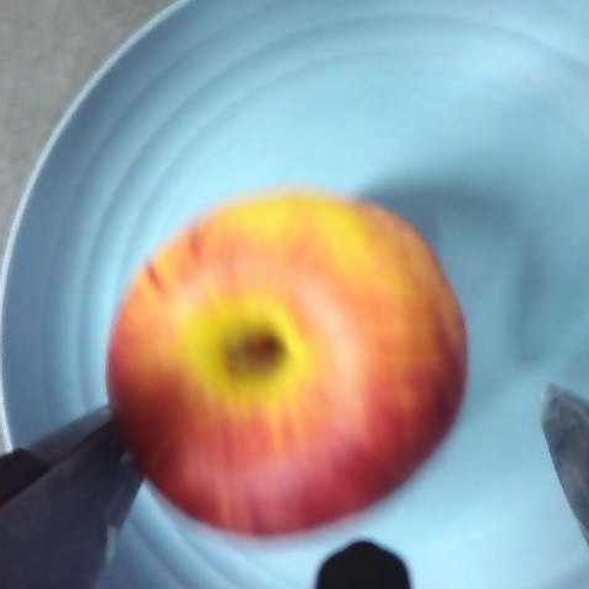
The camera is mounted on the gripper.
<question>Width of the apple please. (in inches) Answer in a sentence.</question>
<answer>To grasp the apple, the gripper must open about 2.4 inches.</answer>
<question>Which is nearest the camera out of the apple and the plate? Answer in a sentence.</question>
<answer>Of the apple and the plate, nearest the camera position is the apple.</answer>
